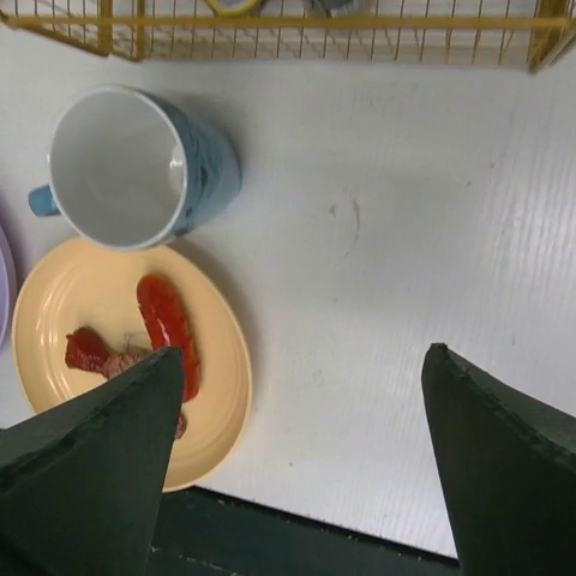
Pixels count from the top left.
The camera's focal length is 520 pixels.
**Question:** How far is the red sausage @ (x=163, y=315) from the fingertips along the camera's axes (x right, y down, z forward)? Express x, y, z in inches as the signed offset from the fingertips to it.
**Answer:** (-3.9, -0.1, 8.2)

